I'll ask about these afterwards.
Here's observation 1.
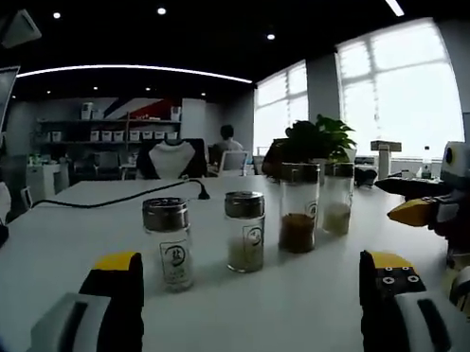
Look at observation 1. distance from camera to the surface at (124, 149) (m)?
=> About 4.31 metres
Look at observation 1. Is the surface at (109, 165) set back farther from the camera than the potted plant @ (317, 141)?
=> Yep
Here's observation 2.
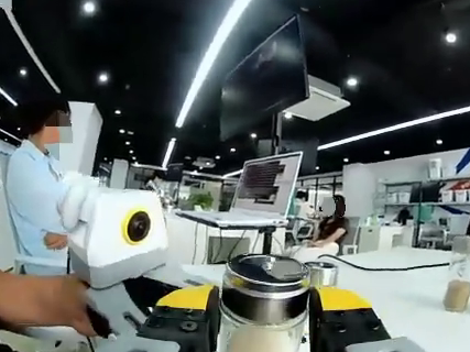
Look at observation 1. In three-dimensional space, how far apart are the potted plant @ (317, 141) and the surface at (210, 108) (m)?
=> About 4.95 metres
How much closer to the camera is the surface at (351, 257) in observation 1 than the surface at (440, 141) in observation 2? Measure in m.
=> 3.35 metres
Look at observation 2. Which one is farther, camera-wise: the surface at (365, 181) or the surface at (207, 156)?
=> The surface at (207, 156)
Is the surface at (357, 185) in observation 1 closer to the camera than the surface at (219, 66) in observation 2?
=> Yep
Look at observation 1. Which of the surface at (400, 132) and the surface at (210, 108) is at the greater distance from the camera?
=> The surface at (210, 108)
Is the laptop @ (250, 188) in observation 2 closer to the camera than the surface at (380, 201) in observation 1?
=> Nope
